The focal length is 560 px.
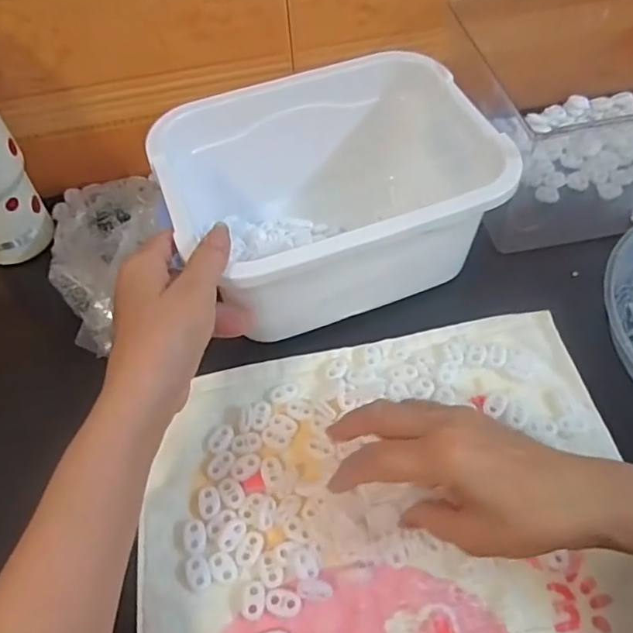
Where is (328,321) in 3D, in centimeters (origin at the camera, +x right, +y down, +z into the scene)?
(1.0, 0.4, 44.7)

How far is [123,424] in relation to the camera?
0.282 meters

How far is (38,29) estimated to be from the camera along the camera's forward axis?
0.463 metres

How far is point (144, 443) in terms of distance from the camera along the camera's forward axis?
29.0cm

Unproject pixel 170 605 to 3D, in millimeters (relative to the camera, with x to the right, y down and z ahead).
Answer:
(-92, 182, 352)

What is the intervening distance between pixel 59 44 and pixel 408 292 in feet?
1.193

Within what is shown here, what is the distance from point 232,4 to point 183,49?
0.208 ft

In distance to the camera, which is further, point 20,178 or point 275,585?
point 20,178

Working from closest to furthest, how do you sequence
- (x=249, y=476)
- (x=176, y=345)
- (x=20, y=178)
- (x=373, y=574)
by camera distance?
(x=176, y=345) → (x=373, y=574) → (x=249, y=476) → (x=20, y=178)

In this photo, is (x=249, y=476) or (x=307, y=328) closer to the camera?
(x=249, y=476)

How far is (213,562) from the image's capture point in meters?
0.361

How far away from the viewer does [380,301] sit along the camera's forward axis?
1.509ft

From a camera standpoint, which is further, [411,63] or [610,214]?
[610,214]

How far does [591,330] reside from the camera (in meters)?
0.489

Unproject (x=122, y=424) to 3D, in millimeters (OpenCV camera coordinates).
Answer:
(-98, 54, 282)

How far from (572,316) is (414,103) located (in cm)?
23.6

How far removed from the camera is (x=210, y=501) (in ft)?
1.259

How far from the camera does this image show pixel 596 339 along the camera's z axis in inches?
19.15

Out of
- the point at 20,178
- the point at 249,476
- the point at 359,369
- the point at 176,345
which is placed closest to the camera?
the point at 176,345

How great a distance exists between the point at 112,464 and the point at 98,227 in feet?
0.941

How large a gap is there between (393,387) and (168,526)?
18.8cm

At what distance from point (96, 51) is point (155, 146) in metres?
0.136

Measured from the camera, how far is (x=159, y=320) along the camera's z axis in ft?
0.982
